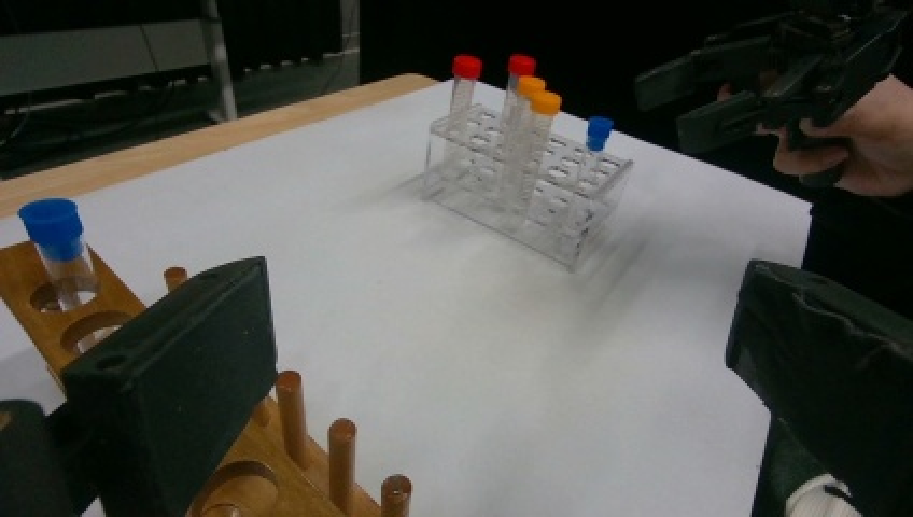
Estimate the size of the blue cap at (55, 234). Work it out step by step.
True size ≈ 2.3 cm
Endpoints: (44, 198), (63, 260)
Size in pixels = √((63 − 44)² + (260 − 198)²) = 65 px
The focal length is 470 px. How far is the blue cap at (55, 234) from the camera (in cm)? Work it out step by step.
Depth = focal length × true size / size in pixels = 470 × 2.3 / 65 = 16.6 cm
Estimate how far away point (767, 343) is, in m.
0.078
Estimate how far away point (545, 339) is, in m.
0.315
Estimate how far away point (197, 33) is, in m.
1.612
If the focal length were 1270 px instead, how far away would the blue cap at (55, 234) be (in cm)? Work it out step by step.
Depth = focal length × true size / size in pixels = 1270 × 2.3 / 65 = 44.9 cm
